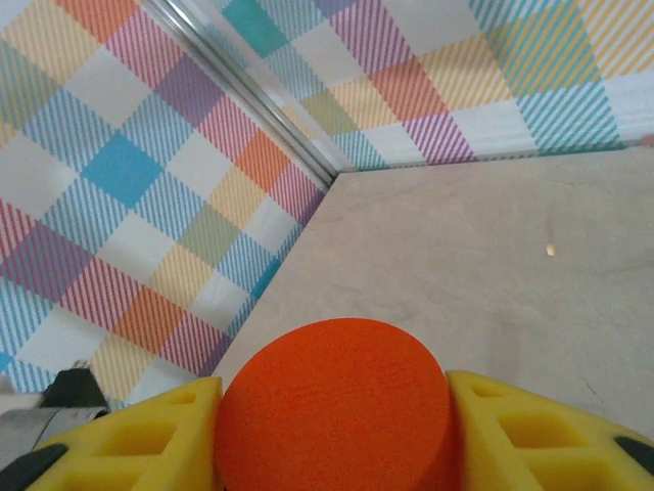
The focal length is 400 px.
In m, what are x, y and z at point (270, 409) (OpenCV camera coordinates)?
(-0.011, 0.033, 0.081)

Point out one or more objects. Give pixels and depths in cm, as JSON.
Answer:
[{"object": "orange cap", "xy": [332, 398], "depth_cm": 8.2}, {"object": "corner post", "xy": [255, 102], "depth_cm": 72.9}]

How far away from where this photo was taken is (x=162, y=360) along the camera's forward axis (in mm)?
688

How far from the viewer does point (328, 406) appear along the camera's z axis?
0.263 ft

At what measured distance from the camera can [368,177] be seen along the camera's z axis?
717 millimetres

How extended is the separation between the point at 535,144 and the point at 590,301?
0.225 metres

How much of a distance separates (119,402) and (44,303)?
0.201 metres

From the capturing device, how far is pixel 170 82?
0.653 m

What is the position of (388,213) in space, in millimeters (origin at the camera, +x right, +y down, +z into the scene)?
(102, -52, 617)

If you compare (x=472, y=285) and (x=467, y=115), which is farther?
(x=467, y=115)

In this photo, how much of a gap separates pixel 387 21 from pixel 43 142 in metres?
0.493

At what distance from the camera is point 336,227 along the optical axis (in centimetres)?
68.7

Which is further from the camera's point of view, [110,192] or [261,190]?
[261,190]

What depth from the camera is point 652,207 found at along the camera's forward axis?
362 millimetres

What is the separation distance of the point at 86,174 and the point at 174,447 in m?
0.639

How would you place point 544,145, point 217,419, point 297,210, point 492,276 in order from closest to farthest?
point 217,419
point 492,276
point 544,145
point 297,210

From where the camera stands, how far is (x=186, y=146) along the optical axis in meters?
0.679

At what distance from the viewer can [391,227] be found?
0.590m
